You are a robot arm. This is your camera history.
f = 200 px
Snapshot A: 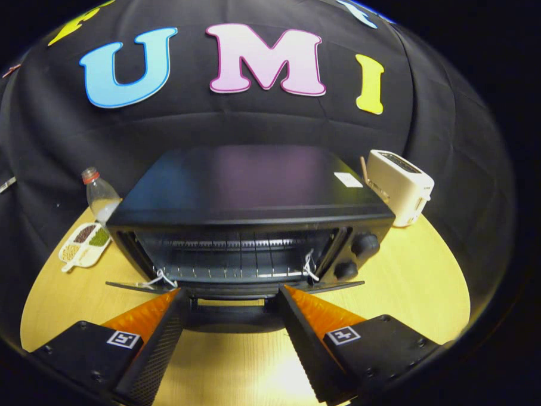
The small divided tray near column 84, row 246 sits 0.299 m from the camera.
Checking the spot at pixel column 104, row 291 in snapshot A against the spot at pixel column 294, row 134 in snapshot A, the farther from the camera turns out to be the spot at pixel column 294, row 134 in snapshot A.
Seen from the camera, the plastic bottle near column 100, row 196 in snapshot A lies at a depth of 0.226 m.
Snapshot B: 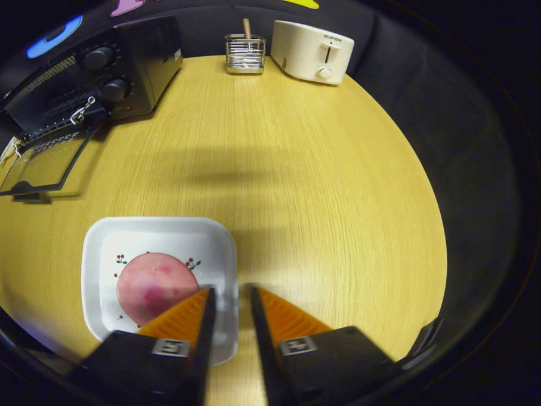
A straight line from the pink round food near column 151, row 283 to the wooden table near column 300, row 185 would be 0.189 m long.
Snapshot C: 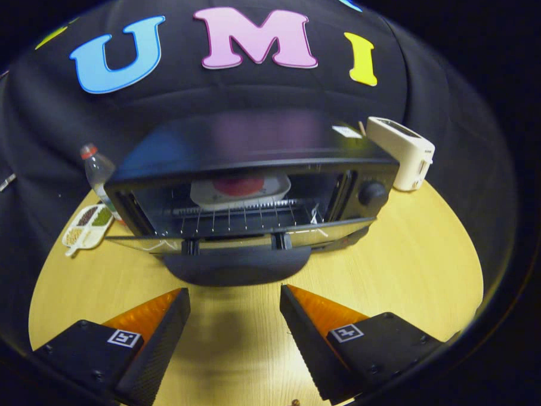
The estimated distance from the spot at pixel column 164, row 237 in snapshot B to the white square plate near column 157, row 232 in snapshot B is 0.010 m.
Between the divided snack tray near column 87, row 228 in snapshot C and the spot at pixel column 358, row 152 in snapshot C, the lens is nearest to the spot at pixel column 358, row 152 in snapshot C.
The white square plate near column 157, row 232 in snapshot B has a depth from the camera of 0.163 m.
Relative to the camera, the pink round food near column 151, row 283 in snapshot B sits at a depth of 0.139 m.
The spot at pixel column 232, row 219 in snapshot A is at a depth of 0.170 m.
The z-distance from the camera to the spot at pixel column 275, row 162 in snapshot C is 0.181 m.
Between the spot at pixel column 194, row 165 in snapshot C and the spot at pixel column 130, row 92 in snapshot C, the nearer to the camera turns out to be the spot at pixel column 194, row 165 in snapshot C.
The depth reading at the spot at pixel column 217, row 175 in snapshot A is 0.234 m.
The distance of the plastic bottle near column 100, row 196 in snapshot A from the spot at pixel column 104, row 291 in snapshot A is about 0.221 m.
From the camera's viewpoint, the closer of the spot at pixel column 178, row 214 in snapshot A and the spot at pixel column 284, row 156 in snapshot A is the spot at pixel column 178, row 214 in snapshot A.
